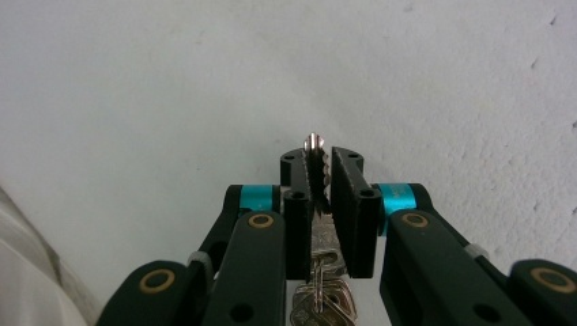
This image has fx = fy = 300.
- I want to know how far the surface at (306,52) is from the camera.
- It's about 131 millimeters away.
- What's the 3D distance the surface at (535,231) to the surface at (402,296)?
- approx 85 millimeters
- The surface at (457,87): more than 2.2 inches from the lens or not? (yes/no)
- Yes
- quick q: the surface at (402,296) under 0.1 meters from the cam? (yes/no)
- Yes
